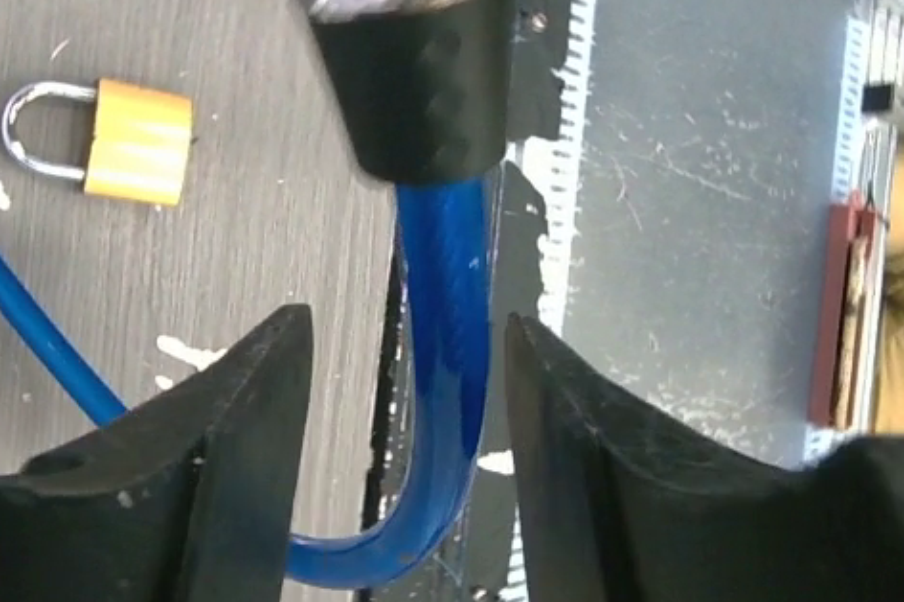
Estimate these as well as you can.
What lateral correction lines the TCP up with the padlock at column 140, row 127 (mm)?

From here, 112 mm to the left.

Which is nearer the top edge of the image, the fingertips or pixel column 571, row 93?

Pixel column 571, row 93 is closer to the top edge than the fingertips.

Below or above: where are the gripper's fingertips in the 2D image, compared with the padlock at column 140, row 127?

The gripper's fingertips appear below the padlock at column 140, row 127 in the 2D image.

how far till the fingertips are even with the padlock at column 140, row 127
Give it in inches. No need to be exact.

Roughly 6 in.

